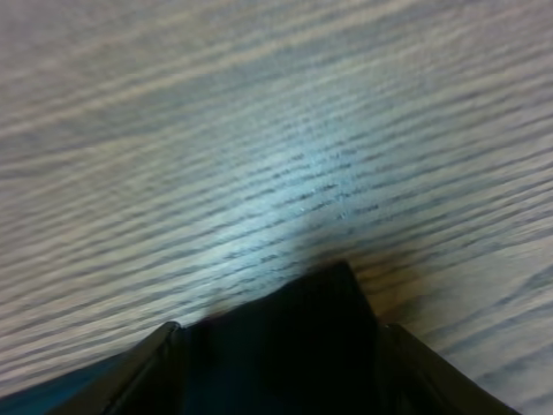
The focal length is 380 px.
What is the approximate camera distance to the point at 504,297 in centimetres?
10.8

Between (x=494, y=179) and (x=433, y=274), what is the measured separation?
3.5 centimetres

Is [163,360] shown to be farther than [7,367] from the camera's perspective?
No

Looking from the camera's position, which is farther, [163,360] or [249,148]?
[249,148]

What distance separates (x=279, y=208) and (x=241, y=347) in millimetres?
45

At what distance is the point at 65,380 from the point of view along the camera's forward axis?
0.124 meters

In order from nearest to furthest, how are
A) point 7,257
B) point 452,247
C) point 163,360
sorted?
point 163,360, point 452,247, point 7,257

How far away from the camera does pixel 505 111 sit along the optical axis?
115 mm

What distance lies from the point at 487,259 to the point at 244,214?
75 mm

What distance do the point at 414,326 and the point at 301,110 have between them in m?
0.077

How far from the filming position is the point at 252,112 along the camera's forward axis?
12.6 cm

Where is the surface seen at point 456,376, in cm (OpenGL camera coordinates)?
(3.1, -2.9, -6.4)

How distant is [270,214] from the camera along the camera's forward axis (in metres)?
0.121

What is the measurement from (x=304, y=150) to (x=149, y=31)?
0.238 feet

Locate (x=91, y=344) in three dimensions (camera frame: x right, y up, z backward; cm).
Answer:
(-6.1, -4.5, -12.4)

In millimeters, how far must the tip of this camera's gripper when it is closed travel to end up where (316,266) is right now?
30

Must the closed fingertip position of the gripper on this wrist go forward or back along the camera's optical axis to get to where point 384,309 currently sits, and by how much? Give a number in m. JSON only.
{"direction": "forward", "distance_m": 0.018}

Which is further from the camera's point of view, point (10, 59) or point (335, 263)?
point (10, 59)

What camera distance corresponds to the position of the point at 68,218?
0.131 meters

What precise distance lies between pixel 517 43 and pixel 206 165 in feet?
0.352

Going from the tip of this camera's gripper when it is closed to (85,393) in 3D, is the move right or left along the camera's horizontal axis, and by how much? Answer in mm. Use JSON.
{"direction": "left", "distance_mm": 31}

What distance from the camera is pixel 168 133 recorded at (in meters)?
0.129

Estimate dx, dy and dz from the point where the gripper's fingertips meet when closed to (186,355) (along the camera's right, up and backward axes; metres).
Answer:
(-0.025, -0.005, -0.005)

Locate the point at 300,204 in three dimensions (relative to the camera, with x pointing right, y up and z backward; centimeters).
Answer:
(0.8, 0.1, -12.0)

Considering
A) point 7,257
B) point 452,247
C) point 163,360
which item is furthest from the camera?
point 7,257

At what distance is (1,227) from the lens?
0.134 meters

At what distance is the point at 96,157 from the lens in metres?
0.132
